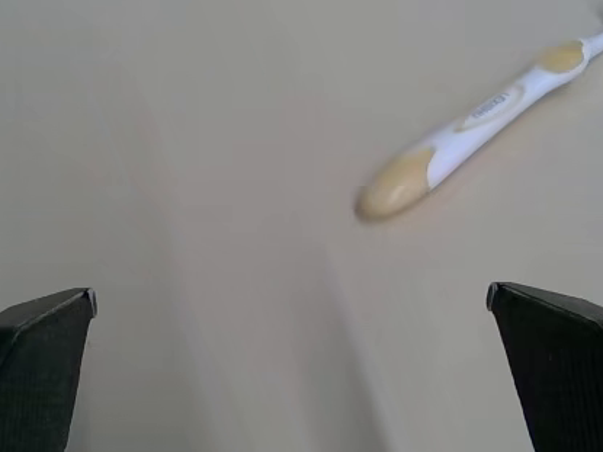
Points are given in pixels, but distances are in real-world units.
Euclidean point (310,403)–point (504,131) = 13 cm.
point (567,83) z distance from camera = 25 cm.
point (526,336) z distance from camera = 9 cm.
point (310,403) depth estimate = 16 cm.
point (295,397) or point (346,279) farther away = Point (346,279).
point (507,170) to point (346,279) straight line = 8 cm.
point (526,336) to point (295,397) dist = 9 cm.
